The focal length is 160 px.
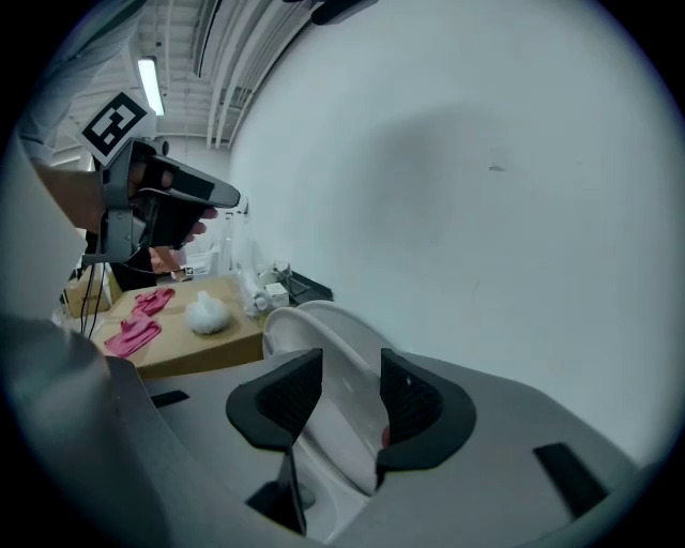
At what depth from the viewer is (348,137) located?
15.05 inches

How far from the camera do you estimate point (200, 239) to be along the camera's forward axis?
7.189 feet

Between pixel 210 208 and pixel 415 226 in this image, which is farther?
pixel 415 226

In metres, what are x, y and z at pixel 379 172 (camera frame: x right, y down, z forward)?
(0.072, -0.231, 0.337)

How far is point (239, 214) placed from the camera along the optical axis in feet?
4.16

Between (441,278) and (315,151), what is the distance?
1.905 feet

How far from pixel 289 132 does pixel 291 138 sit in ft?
0.22

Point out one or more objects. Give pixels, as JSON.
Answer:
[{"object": "upright seat", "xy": [348, 375]}]

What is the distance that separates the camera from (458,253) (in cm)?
24.7

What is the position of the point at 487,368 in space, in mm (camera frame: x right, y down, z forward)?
(256, 177, 215)

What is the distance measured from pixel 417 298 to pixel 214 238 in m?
2.98

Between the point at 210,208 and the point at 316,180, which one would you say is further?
the point at 316,180

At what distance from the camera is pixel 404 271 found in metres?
0.33

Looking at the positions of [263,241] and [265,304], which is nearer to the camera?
[265,304]

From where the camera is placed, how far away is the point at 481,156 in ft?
0.61

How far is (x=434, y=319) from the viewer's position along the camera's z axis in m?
0.29

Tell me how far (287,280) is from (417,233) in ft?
1.46

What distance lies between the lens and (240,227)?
4.688ft
